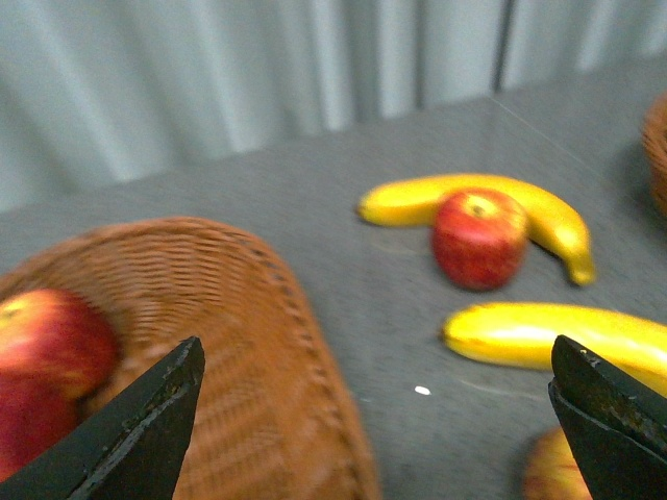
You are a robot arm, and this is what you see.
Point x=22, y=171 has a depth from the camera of 47.7 centimeters.
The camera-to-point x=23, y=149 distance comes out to 46.9 centimeters.
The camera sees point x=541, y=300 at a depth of 31.2 centimeters.
